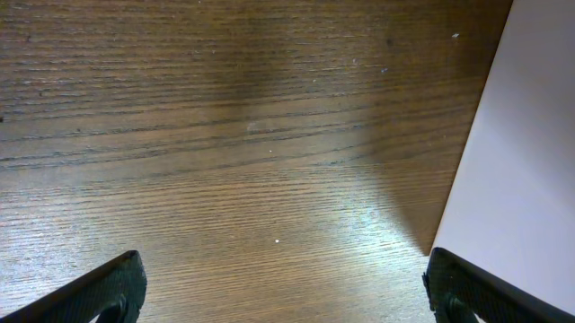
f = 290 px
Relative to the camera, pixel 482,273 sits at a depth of 7.5 cm.
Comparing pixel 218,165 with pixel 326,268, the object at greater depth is pixel 326,268.
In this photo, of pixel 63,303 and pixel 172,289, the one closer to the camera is pixel 63,303.
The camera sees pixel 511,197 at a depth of 13.6 cm.
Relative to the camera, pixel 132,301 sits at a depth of 8.8 cm.
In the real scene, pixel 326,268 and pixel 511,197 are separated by 10.3 cm, point to point.
